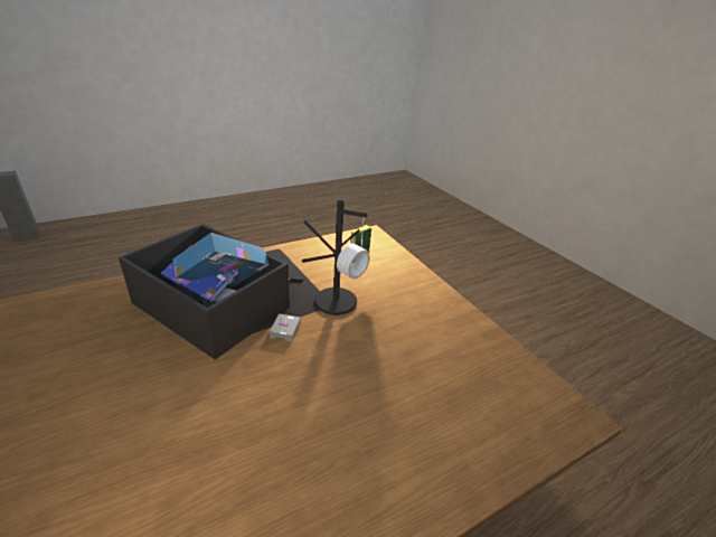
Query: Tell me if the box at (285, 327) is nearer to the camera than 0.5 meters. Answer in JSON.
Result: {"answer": false}
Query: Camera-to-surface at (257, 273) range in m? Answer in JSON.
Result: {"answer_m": 1.34}
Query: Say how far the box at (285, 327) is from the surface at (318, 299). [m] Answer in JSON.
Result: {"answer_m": 0.18}
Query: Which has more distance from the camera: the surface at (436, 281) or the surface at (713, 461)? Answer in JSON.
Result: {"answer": "surface at (713, 461)"}
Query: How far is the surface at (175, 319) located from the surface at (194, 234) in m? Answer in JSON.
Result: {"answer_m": 0.35}
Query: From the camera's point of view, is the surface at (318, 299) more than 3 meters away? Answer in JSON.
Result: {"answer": false}
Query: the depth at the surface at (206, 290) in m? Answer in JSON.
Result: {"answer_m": 1.17}
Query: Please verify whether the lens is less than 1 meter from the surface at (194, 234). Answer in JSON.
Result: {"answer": false}
